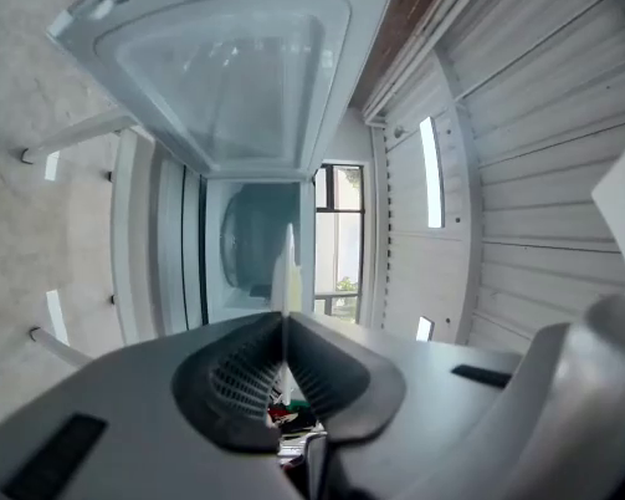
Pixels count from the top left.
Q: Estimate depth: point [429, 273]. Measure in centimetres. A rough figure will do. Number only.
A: 227
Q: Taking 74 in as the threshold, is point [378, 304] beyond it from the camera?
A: yes
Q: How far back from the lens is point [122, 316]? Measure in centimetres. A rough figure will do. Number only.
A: 29
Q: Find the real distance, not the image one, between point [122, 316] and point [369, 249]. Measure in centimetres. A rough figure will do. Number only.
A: 338
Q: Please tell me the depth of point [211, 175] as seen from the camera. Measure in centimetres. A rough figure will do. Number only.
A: 31
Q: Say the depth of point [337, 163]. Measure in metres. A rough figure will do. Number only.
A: 3.08
